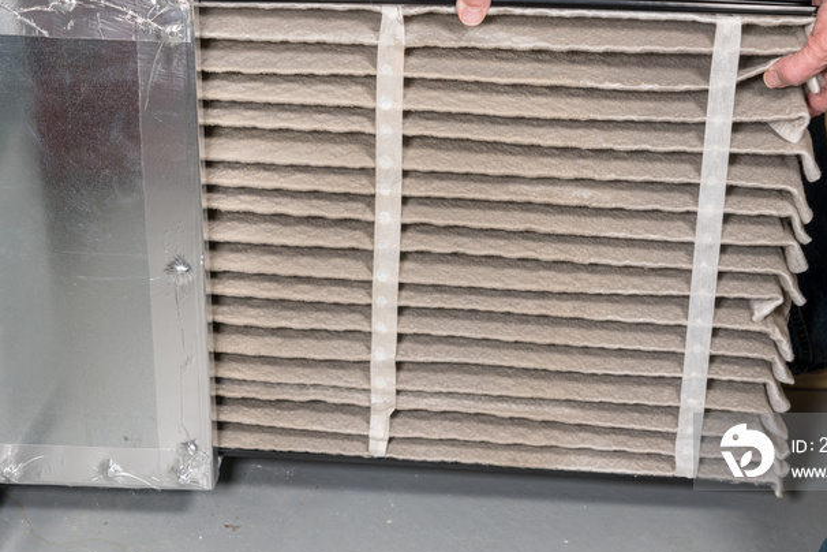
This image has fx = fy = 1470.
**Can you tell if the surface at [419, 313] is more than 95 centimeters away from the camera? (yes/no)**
yes

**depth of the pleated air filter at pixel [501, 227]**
121 centimeters

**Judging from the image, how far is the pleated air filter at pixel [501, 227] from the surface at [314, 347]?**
20 centimeters

